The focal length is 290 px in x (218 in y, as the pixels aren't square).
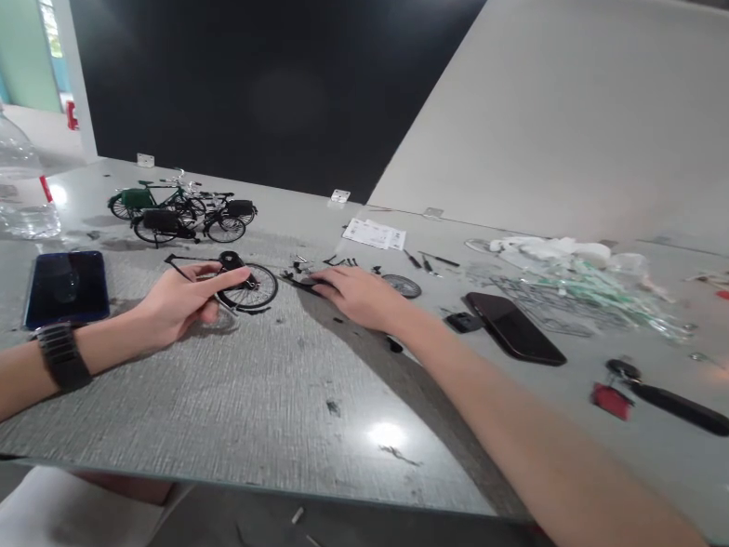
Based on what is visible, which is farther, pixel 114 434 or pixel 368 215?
pixel 368 215

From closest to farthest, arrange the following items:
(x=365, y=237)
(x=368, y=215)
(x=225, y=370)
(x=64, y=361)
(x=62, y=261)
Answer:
(x=64, y=361)
(x=225, y=370)
(x=62, y=261)
(x=365, y=237)
(x=368, y=215)

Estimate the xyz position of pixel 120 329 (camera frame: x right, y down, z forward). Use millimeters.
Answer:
(-194, 63, 189)

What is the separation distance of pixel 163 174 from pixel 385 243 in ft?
2.126

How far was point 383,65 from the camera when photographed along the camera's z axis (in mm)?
647

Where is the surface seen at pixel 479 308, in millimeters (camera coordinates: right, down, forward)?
(163, 70, 541)

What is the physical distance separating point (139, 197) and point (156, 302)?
0.299 m

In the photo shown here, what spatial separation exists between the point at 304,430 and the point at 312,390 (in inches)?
1.70

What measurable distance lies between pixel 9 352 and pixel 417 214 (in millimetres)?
949

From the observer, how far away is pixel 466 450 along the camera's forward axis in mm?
312

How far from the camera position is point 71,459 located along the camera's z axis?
0.499 ft

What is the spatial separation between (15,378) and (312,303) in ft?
1.030

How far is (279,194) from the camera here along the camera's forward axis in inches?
30.04

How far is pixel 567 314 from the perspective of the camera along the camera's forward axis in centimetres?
64.1

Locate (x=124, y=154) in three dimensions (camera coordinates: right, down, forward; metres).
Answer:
(-0.632, -0.435, 0.607)

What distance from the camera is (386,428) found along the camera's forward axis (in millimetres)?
291

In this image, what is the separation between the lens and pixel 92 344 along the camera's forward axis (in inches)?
6.87

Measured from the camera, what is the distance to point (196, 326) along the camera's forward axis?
0.284 metres

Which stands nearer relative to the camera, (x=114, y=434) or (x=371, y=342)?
(x=114, y=434)

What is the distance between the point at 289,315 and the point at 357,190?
63.0cm

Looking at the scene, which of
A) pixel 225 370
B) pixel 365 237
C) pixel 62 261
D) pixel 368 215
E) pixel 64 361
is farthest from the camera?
pixel 368 215

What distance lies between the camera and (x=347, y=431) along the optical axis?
0.270 metres
